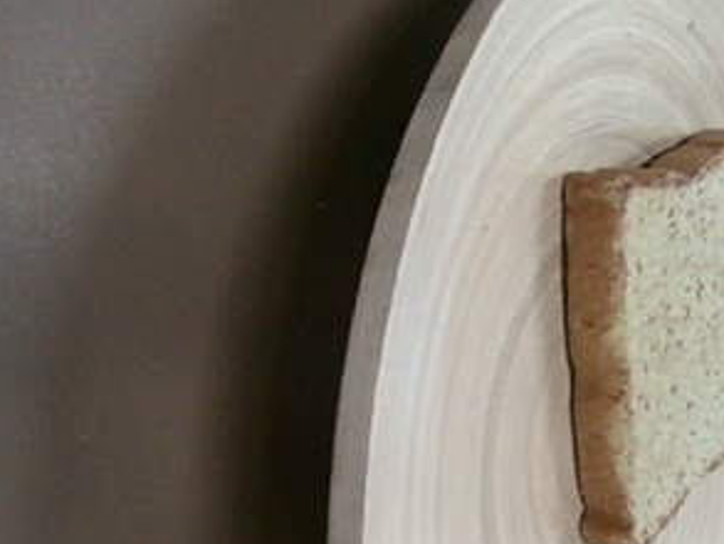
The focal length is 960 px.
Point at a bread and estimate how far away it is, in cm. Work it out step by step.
Position in the image: (693, 250)
Opposite edges: (693, 137), (701, 478)
Size in the image = √((701 - 693)² + (478 - 137)²) = 341 px
Actual size ≈ 11.4 cm
Distance from the camera = focal length × actual size / size in the image = 960 × 11.4 / 341 = 32.1 cm
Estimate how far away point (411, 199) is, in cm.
17.1
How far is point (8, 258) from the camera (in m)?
0.155
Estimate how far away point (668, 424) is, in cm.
30.8
